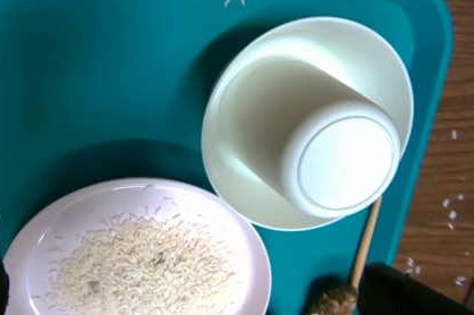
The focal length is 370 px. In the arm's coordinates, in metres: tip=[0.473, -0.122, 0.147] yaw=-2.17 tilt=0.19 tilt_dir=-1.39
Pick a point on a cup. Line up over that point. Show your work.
Cup: at (311, 135)
Going straight down, the gripper lands at: (151, 125)
Offset right in the picture ≈ 0.062 m
Offset up in the picture ≈ 0.018 m (measured in the arm's xy plane; from this camera angle, the point appears below the landing spot)
Picture right, in the arm's axes = (cos(yaw), sin(yaw)) = (cos(-2.17), sin(-2.17)) = (-0.564, -0.826)
Picture up, in the arm's axes = (-sin(yaw), cos(yaw)) = (0.826, -0.564)
Move = offset right · picture right + offset up · picture up = 0.062 · (-0.564, -0.826) + 0.018 · (0.826, -0.564) = (-0.020, -0.061) m
Target = tip + move = (0.473, -0.122) + (-0.020, -0.061) = (0.453, -0.183) m
Length of the move = √((-0.020)² + (-0.061)²) = 0.064 m
Lined up already (within 0.02 m)? 0.064 ≥ 0.02, so no
